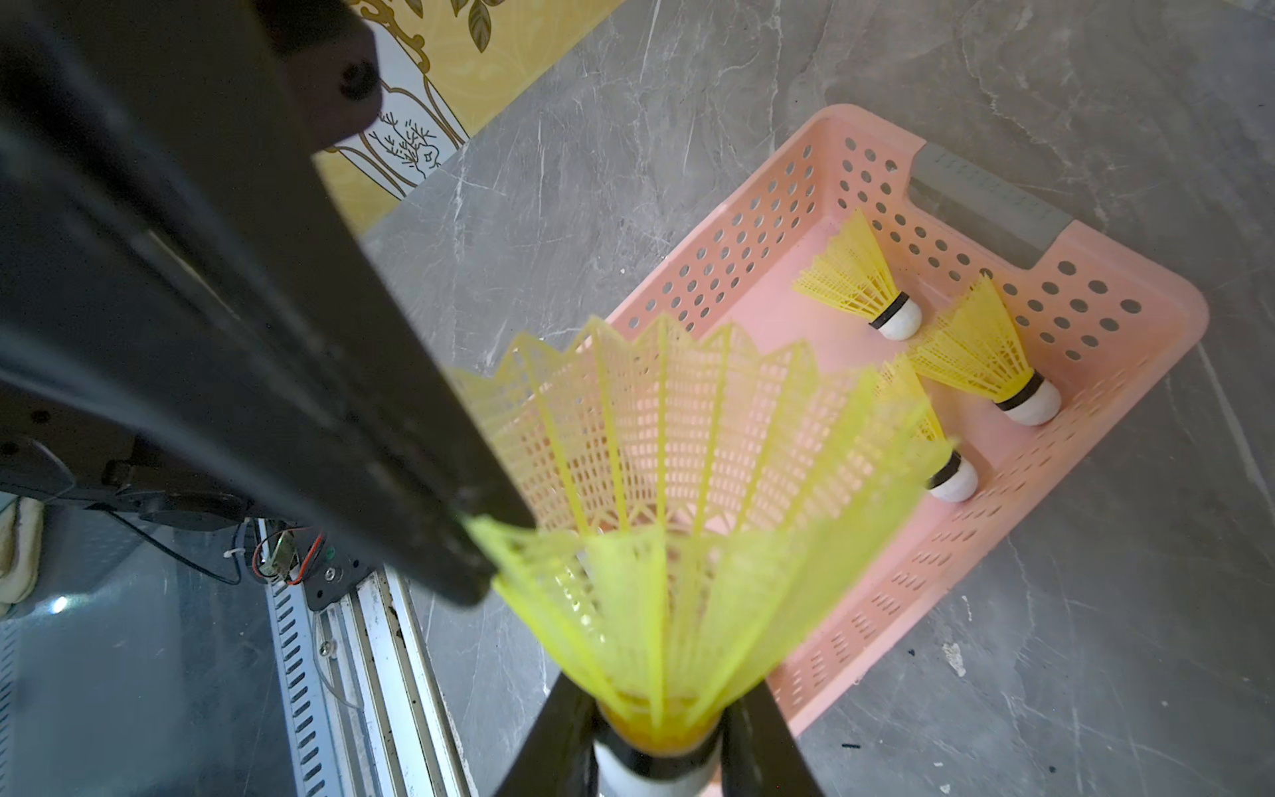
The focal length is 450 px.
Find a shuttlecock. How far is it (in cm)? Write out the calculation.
Location: (847, 277)
Opposite edges: (825, 248), (917, 329)
Span in the image = sqrt((917 - 825)**2 + (329 - 248)**2) = 123 px
Actual span ~ 7.6 cm
Distance from the camera = focal length * actual span / span in the image = 450 * 7.6 / 123 = 27.8 cm
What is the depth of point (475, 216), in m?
0.47
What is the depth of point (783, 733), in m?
0.07
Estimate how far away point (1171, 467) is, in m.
0.24
